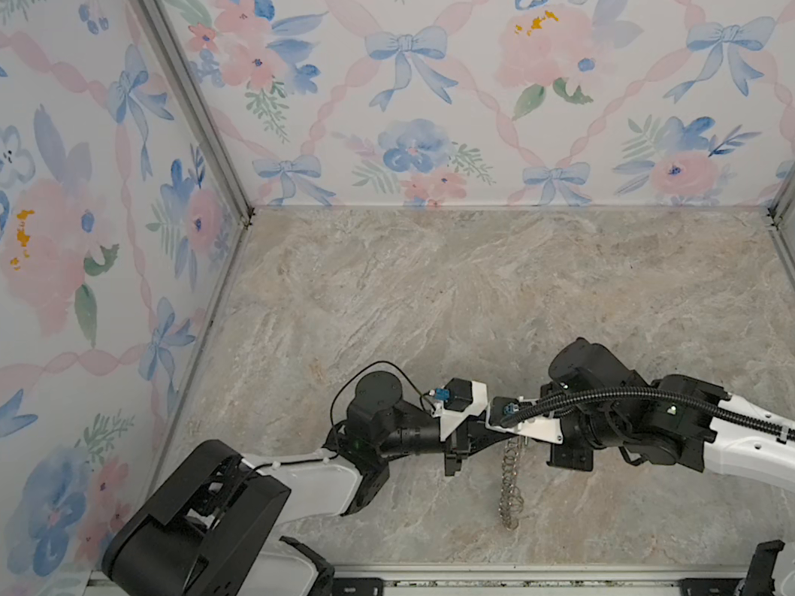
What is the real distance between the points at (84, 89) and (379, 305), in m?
0.56
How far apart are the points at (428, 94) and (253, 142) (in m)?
0.38
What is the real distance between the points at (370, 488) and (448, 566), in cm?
22.3
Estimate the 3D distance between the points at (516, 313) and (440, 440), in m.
0.40
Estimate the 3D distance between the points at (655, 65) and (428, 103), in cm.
42.2
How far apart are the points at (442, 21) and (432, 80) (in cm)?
11.3
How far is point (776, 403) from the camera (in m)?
0.95
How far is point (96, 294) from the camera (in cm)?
78.0
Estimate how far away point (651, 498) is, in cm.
85.5
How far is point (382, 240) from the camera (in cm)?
118.4
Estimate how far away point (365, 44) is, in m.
0.98
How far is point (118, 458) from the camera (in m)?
0.84
